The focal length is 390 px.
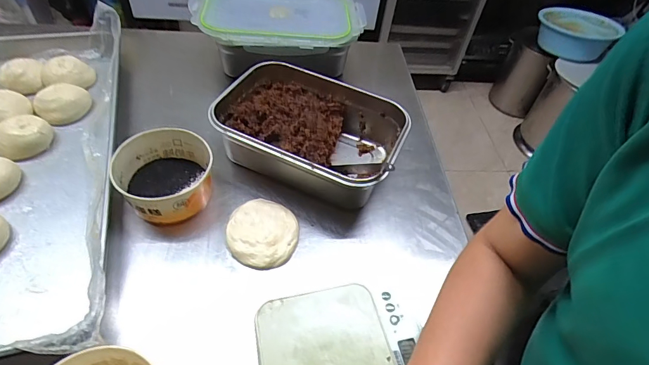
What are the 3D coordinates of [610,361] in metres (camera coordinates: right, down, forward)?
(0.153, 0.096, 0.206)

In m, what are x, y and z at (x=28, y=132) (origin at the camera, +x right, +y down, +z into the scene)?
(-0.463, -0.079, 0.604)

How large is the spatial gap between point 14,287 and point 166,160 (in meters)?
0.253

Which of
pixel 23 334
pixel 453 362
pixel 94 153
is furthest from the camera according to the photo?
pixel 94 153

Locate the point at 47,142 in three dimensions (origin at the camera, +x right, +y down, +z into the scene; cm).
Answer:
(-44.7, -6.4, 62.3)

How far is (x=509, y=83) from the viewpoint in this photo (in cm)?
212.4

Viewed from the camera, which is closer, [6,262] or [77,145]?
[6,262]

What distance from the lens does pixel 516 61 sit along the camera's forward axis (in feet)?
6.737

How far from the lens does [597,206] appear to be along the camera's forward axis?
242mm

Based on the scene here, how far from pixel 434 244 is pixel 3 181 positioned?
629 mm

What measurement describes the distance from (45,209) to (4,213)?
0.055 m

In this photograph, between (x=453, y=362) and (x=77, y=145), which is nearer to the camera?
(x=453, y=362)

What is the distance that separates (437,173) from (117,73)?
0.617 meters

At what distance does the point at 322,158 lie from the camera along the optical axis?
607 mm

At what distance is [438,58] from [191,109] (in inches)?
70.83

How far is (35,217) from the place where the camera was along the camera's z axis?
0.544 meters

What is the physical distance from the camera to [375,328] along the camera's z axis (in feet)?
1.447

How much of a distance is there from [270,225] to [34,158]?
1.305 ft

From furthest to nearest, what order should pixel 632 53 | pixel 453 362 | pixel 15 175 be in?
1. pixel 15 175
2. pixel 453 362
3. pixel 632 53

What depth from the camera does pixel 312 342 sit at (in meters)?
0.429

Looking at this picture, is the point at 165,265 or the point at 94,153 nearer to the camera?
the point at 165,265

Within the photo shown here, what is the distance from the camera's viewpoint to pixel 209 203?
0.583 metres

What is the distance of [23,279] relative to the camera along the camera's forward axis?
0.481 metres
